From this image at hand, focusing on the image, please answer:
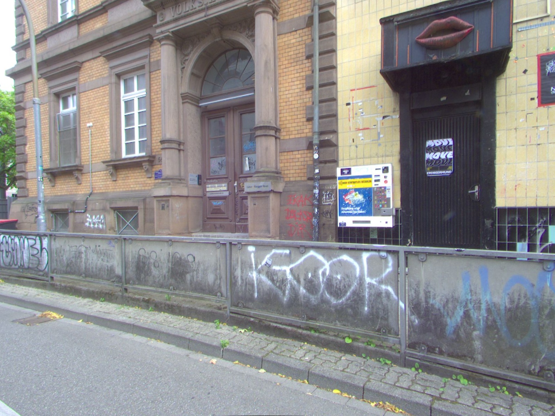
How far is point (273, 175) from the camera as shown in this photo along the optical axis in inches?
267

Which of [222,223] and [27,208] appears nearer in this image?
[222,223]

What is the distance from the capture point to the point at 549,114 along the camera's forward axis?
17.1 ft

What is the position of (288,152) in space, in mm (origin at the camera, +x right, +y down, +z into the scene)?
(226, -1108, 7075)

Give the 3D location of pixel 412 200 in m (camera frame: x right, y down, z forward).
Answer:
(2.32, -0.12, 5.95)

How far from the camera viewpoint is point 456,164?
230 inches

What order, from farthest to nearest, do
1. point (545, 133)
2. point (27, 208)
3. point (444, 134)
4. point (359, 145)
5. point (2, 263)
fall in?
point (27, 208)
point (2, 263)
point (359, 145)
point (444, 134)
point (545, 133)

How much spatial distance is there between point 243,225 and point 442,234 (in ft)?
14.0

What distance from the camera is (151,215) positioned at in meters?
8.56

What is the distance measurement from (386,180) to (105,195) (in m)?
7.72

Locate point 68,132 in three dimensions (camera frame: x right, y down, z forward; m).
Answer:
(-6.70, -2.32, 10.70)

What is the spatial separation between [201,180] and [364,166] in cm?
421

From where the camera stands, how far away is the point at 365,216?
590 centimetres

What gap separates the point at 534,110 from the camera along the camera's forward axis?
5275mm

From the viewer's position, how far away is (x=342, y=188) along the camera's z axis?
240 inches

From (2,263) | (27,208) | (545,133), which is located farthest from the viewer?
(27,208)

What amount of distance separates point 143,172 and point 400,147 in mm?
6428

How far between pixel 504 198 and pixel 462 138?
113 cm

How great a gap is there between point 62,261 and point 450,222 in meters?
6.85

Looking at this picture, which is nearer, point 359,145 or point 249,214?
point 359,145

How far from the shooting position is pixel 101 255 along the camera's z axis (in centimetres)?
544

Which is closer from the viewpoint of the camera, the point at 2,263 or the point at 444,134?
the point at 444,134

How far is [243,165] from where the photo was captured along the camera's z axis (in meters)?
8.18
